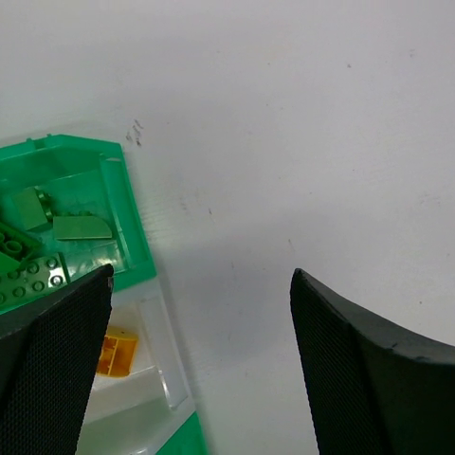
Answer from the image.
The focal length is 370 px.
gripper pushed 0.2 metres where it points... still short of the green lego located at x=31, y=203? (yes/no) No.
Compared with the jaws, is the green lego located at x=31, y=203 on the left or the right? Left.
